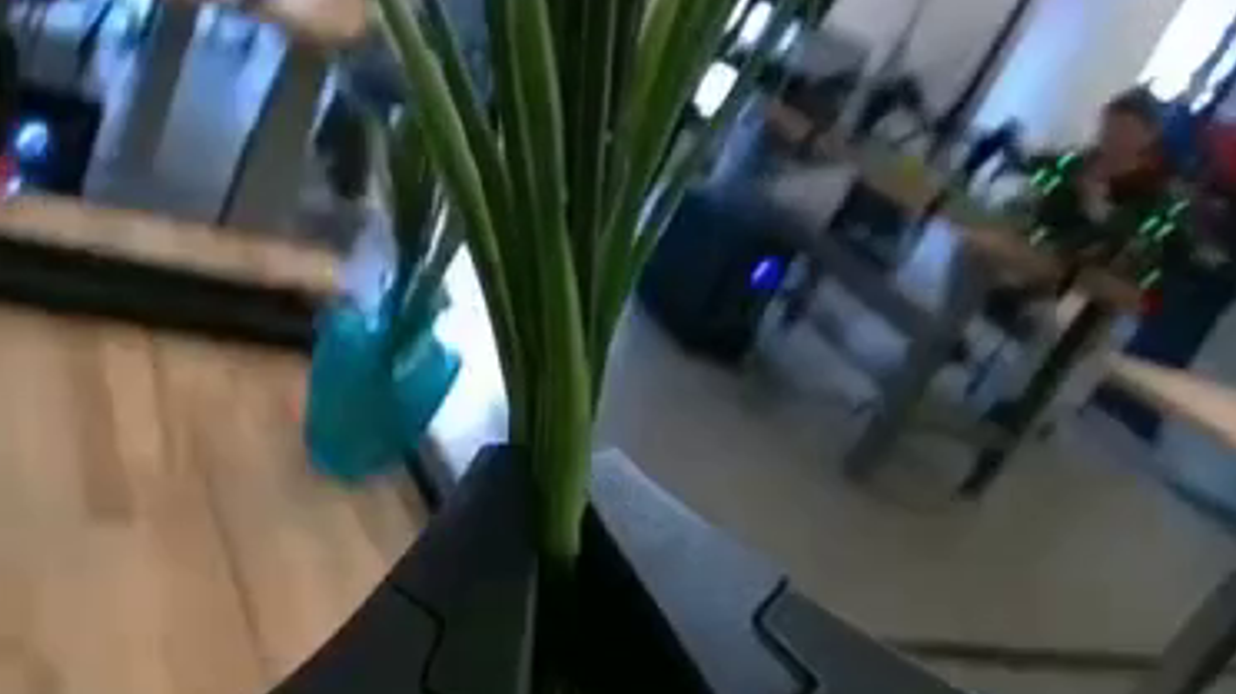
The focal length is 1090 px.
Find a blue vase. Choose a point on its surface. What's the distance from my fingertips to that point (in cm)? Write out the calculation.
Where the fingertips would meet: at (572, 501), depth ≈ 10.9 cm
Blue vase: at (380, 393), depth ≈ 62.4 cm
Ahead = object depth − fingertip depth = 62.4 − 10.9 = 51.5 cm
Right of the fingertips ≈ -6.0 cm
Down from the fingertips ≈ 2.5 cm
Straight-line distance = √(ahead² + right² + down²) = √(51.5² + (-6.0)² + 2.5²) = 51.9 cm
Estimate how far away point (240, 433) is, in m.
0.665
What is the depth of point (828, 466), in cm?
330.7
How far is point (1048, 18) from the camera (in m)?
3.985
